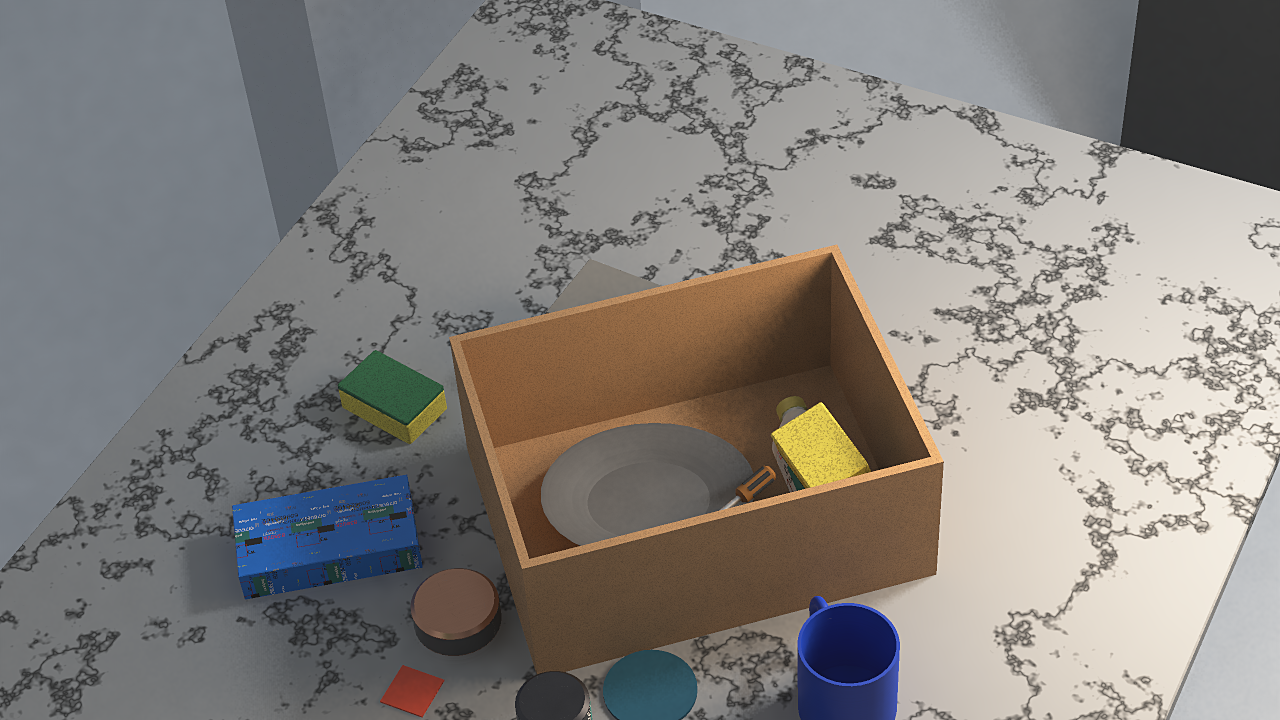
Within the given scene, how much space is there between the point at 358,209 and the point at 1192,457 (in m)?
0.968

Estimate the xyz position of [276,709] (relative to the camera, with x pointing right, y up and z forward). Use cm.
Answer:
(-34.3, -33.0, 222.6)

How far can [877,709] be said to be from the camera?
6.988 feet

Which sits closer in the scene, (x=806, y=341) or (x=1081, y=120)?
(x=806, y=341)

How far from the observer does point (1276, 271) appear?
2.544m

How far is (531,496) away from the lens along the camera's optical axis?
2.382 m

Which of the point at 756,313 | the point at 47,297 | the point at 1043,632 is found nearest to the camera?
the point at 1043,632

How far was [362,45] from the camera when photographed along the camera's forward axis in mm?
3204

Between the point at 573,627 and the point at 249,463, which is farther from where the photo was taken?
the point at 249,463

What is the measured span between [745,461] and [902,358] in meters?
0.243

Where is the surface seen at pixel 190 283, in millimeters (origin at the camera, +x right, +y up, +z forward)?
(-724, 123, 3799)

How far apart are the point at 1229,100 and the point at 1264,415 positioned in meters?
1.232

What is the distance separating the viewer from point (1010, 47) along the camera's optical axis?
4.088 metres

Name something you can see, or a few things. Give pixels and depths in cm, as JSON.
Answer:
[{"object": "tile", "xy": [412, 691], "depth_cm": 222.9}, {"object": "sponge", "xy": [818, 449], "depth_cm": 226.5}]

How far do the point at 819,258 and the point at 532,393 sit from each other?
0.319m

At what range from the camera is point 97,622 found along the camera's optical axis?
230.7cm

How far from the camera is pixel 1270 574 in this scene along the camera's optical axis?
3.294 m

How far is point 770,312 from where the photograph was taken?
2398 mm
